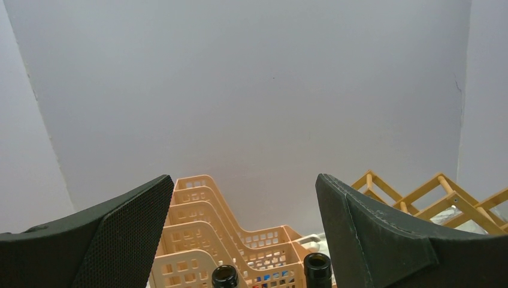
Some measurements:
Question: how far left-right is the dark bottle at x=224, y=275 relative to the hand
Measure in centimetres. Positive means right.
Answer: -2.6

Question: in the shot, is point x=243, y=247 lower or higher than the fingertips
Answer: lower

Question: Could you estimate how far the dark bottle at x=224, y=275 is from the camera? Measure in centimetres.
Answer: 27.2

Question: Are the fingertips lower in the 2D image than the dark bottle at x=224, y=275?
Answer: no

